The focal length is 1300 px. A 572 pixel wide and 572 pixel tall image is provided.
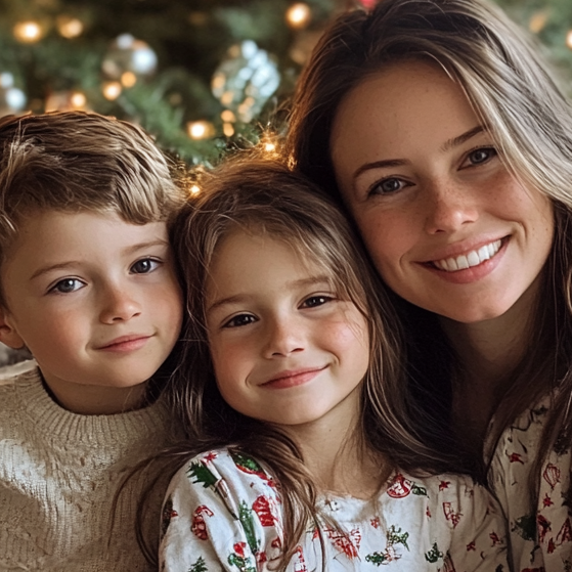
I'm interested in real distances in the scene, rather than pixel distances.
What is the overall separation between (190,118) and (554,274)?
106cm

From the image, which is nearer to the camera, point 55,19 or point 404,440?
point 404,440

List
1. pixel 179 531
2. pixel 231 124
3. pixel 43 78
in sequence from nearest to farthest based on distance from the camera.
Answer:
1. pixel 179 531
2. pixel 231 124
3. pixel 43 78

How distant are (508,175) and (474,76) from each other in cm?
11

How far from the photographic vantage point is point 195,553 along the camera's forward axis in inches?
48.7

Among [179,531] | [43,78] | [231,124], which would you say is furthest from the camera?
[43,78]

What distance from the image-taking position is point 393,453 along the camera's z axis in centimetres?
137

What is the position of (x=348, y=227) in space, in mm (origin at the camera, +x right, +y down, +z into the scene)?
(66, -61, 1363)

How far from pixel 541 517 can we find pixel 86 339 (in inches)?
19.3

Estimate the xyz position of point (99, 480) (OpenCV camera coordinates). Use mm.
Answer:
(-195, 204, 1364)

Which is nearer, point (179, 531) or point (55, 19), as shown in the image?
point (179, 531)

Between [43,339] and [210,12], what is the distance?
1.42m

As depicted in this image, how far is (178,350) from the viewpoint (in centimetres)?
138

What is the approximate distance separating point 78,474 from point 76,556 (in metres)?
0.09

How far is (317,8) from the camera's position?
8.04 feet

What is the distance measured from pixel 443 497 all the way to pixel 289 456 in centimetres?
17

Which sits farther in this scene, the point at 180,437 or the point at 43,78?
the point at 43,78

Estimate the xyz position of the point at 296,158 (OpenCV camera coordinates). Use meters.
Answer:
(0.01, -0.14, 1.46)

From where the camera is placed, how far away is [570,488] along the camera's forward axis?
1.30 metres

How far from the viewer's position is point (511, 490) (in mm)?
1358

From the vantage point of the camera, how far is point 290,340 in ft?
4.17

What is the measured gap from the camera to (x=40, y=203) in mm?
1291

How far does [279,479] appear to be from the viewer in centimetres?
130
